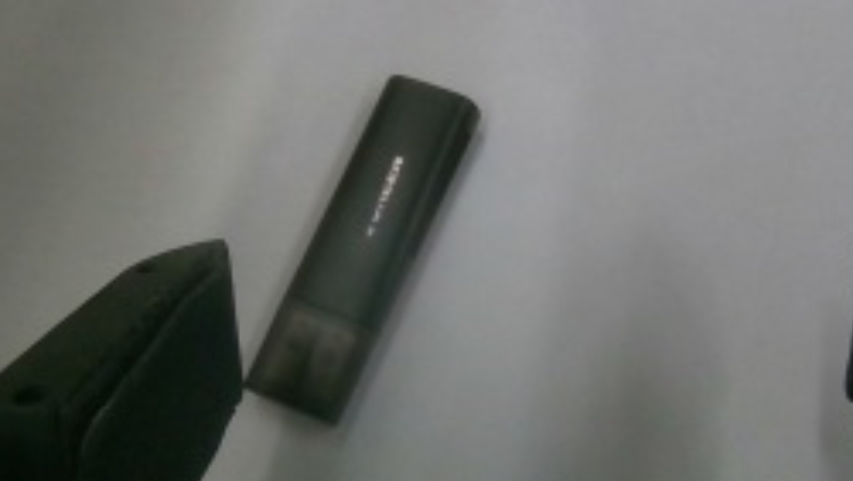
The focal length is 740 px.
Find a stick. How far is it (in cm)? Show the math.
Location: (370, 240)
Opposite edges: (289, 408), (439, 87)
Size in the image = sqrt((439 - 289)^2 + (408 - 87)^2) = 354 px
Actual size: about 6.2 cm
Depth = focal length * actual size / size in the image = 740 * 6.2 / 354 = 13.0 cm
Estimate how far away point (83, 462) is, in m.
0.060
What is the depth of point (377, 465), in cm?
12.0
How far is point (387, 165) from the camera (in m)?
0.131
